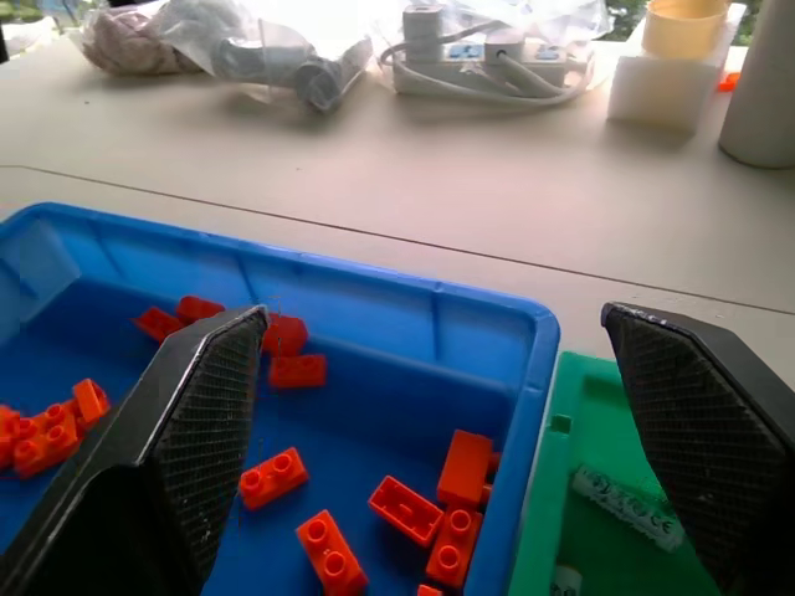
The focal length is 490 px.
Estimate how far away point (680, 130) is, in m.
0.409
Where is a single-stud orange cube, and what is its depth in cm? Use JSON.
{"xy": [263, 483], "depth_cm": 22.4}
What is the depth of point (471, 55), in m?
0.443
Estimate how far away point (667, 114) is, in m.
0.407
